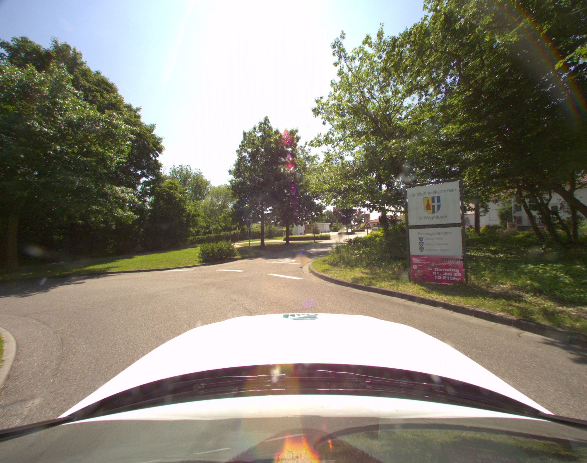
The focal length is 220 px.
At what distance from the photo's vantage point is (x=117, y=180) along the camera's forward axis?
63.2ft

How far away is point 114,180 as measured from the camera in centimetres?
1789

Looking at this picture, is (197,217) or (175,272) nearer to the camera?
(175,272)

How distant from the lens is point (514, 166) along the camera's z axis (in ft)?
24.6

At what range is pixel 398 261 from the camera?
8223mm

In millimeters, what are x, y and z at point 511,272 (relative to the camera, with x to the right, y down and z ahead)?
(5216, 1016, 5354)

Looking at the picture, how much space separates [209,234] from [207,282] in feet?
103

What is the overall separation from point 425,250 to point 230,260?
434 inches

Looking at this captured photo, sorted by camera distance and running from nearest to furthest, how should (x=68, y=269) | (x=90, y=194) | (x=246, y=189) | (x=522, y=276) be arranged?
(x=522, y=276) → (x=90, y=194) → (x=68, y=269) → (x=246, y=189)

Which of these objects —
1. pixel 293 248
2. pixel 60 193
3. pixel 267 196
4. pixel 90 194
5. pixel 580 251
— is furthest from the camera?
pixel 293 248

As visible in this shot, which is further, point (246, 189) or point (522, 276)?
point (246, 189)

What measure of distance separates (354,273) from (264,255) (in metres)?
10.4

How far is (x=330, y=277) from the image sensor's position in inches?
279

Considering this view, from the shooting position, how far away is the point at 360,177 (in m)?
12.0

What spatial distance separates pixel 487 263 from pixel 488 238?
8082mm

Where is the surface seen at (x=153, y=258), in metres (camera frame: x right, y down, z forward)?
(-10.29, 2.03, 15.69)

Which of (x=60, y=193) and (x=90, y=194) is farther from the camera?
(x=90, y=194)

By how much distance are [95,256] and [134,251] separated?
3.12 metres

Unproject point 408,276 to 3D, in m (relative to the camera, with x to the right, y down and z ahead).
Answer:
(3.05, 1.25, 6.04)

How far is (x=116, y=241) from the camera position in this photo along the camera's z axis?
20.4 meters

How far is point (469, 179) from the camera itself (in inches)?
408

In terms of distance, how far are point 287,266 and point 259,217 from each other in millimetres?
14261

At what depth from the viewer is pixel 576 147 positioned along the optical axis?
20.6ft
